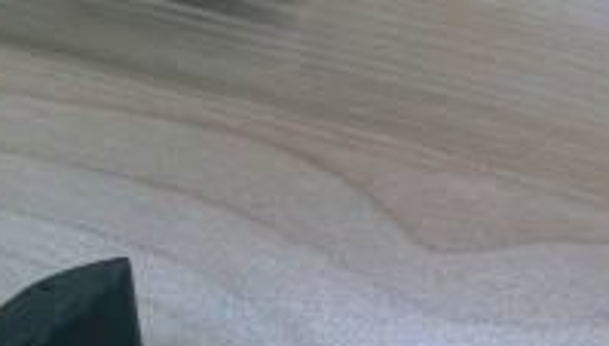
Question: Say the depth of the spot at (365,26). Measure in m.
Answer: 0.132 meters.

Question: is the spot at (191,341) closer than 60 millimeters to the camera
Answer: Nope.

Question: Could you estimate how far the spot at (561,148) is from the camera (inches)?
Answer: 4.4 inches.

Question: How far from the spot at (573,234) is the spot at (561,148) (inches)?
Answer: 0.7 inches.

